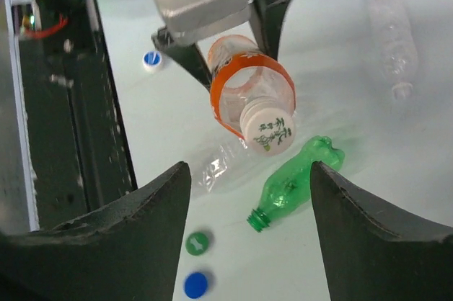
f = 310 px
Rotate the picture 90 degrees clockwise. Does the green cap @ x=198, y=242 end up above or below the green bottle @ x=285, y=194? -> Above
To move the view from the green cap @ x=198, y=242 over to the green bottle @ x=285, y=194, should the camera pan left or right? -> Right
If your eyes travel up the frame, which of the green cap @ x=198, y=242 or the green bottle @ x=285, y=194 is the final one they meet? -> The green bottle
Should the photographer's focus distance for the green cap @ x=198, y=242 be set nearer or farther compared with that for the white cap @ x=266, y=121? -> Farther
